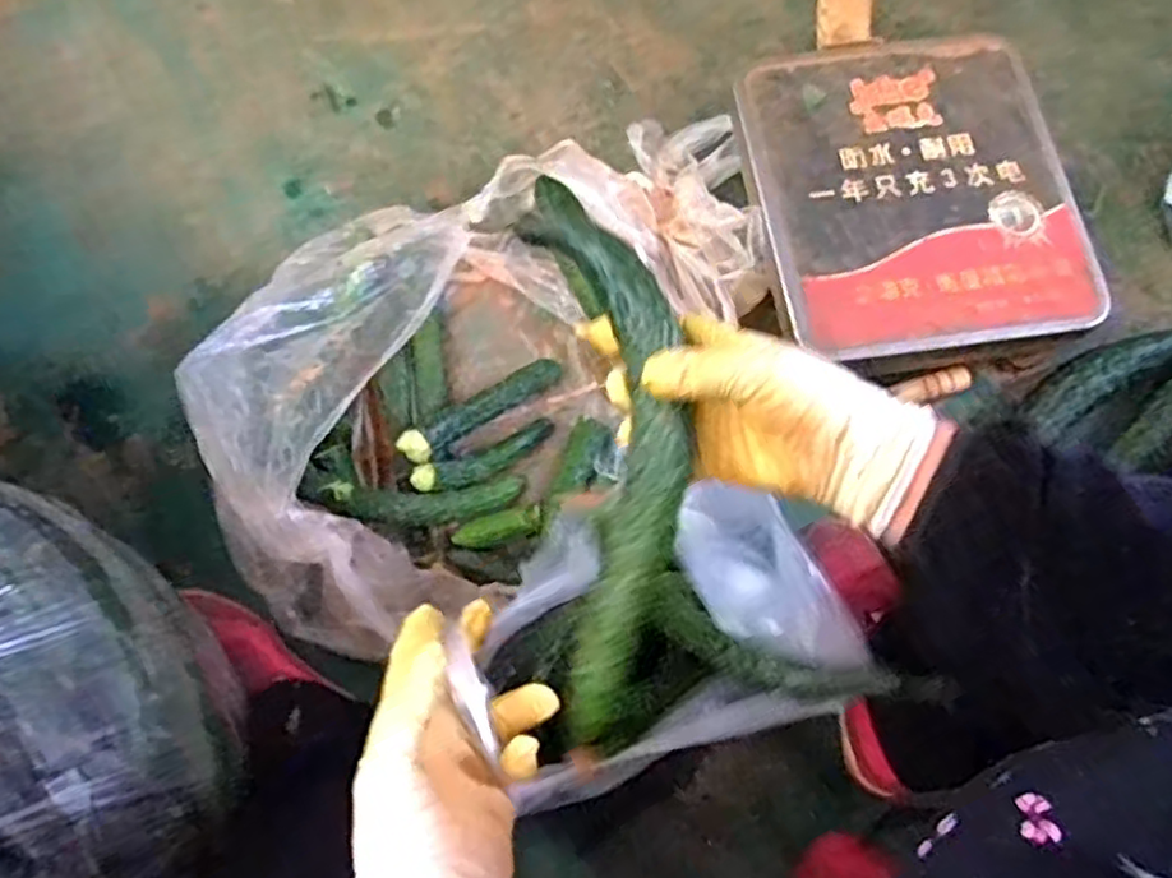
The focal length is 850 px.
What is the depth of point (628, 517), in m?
0.422
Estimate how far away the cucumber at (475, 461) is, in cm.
80.2
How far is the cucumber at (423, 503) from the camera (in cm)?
78.0
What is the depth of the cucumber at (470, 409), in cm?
80.2
